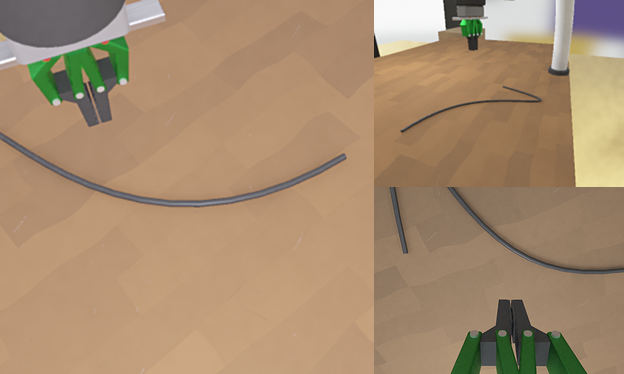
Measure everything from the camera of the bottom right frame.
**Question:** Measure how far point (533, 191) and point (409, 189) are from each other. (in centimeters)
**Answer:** Approximately 16.0 centimeters.

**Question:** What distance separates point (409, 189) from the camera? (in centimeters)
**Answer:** The camera is 25.1 centimeters from point (409, 189).

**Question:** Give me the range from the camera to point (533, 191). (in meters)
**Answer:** Approximately 0.255 meters.

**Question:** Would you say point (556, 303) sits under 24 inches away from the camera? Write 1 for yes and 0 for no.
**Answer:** 1

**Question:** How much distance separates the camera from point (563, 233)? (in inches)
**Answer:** Looks like 10.9 inches.

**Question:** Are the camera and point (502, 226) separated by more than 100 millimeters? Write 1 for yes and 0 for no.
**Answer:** 1

